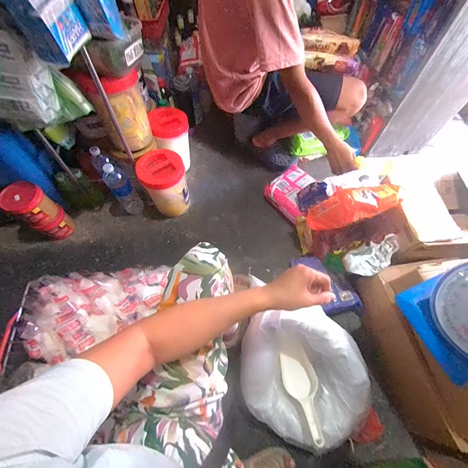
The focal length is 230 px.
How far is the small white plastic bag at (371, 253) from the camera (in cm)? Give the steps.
Endpoints: (345, 269), (398, 246)
Real size ≈ 18.0 cm
Size in the image = sqrt((398 - 345)^2 + (269 - 246)^2) = 58 px
Distance = focal length * real size / size in the image = 230 * 18.0 / 58 = 71.4 cm
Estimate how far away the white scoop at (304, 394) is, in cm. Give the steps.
Endpoints: (302, 351), (318, 447)
Real size ≈ 25.5 cm
Size in the image = sqrt((318 - 302)^2 + (447 - 351)^2) = 97 px
Distance = focal length * real size / size in the image = 230 * 25.5 / 97 = 60.5 cm
